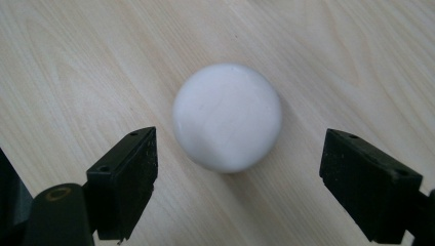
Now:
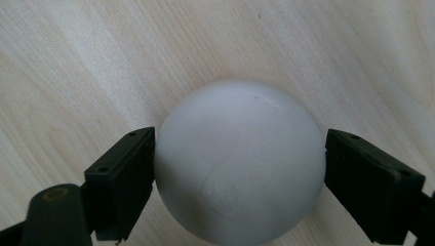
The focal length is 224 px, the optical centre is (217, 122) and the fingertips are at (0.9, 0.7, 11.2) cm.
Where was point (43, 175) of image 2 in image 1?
[89, 151]
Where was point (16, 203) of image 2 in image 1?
[68, 174]
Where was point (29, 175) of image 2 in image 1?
[79, 151]
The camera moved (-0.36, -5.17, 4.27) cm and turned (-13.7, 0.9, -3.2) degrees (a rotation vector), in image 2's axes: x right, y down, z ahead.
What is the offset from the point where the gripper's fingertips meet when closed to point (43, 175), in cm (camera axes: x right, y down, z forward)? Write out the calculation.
Same point in image 1: (89, 151)
Lens distortion: small
Without the rotation = (89, 151) rotated by (13.7, -0.9, 3.2) degrees = (84, 90)
Parallax in y = 90 - 175 = -85 px
Pixels from centre = 90 - 122 = -32 px
Depth = (focal length * move down - pixels from centre * move ahead) / parallax = (224 * (-5.17) - (-32) * 4.27) / (-85) = (-1158.08 - (-136.64)) / (-85) = -1021.44 / (-85) = 12.0 cm
Right of the camera = (x - centre x) * depth / focal length = (43 - 217) * 12.0 / 224 = -9.3 cm
Down from the camera = (y - centre y) * depth / focal length = (175 - 122) * 12.0 / 224 = 2.8 cm
From the fingertips = (right, down, depth) - fingertips = (-9.3, 2.8, 12.0) - (0.9, 0.7, 11.2) = (-10.2, 2.1, 0.8) cm
Between the fingers? no
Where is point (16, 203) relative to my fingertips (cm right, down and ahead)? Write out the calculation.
Same point in image 1: (68, 174)
Lens distortion: small
Without the rotation = (68, 174) rotated by (13.7, -0.9, 3.2) degrees = (65, 111)
Parallax in y = 111 - 203 = -92 px
Pixels from centre = 111 - 122 = -11 px
Depth = (focal length * move down - pixels from centre * move ahead) / parallax = (224 * (-5.17) - (-11) * 4.27) / (-92) = (-1158.08 - (-46.97)) / (-92) = -1111.11 / (-92) = 12.1 cm
Right of the camera = (x - centre x) * depth / focal length = (16 - 217) * 12.1 / 224 = -10.9 cm
Down from the camera = (y - centre y) * depth / focal length = (203 - 122) * 12.1 / 224 = 4.4 cm
From the fingertips = (right, down, depth) - fingertips = (-10.9, 4.4, 12.1) - (0.9, 0.7, 11.2) = (-11.8, 3.7, 0.9) cm
Between the fingers? no
